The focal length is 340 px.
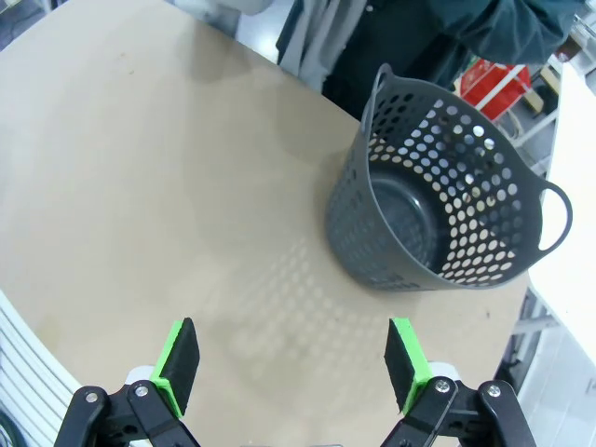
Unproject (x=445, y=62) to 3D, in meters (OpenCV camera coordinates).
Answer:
(0.223, -0.258, 0.434)

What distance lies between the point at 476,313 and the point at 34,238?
70.1 cm

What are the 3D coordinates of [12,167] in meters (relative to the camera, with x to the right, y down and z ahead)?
(-0.466, -0.107, 0.401)

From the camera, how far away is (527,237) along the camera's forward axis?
1.125 feet

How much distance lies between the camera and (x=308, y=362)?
0.424 m

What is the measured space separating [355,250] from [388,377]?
0.201 meters

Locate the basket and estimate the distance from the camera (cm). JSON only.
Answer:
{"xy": [438, 214], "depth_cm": 50.4}

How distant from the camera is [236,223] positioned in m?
0.460

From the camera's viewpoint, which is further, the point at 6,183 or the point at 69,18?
the point at 69,18

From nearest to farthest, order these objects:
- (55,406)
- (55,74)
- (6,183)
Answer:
(55,406)
(6,183)
(55,74)

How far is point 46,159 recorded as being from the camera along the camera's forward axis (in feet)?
1.377

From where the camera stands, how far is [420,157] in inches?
18.28

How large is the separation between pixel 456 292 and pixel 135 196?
515 millimetres

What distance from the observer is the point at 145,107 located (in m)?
0.483

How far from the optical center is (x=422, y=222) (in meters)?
0.512

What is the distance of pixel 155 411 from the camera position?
3.17 inches

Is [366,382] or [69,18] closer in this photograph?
[366,382]

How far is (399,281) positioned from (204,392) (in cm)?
27.6
